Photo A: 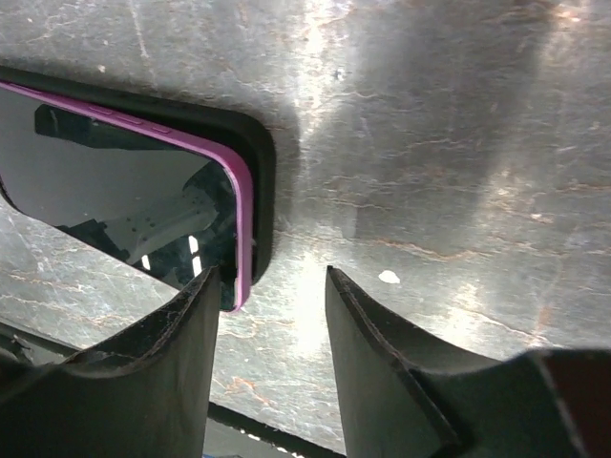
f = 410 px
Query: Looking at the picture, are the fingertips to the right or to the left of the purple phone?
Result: right
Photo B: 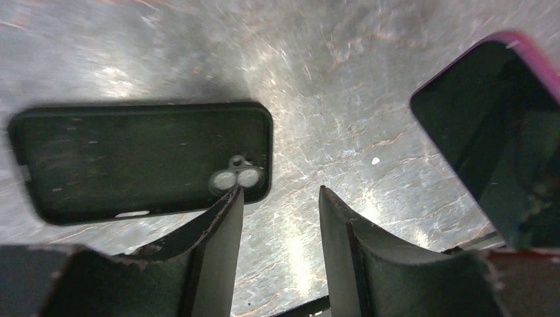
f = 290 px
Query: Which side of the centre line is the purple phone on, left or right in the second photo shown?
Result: right
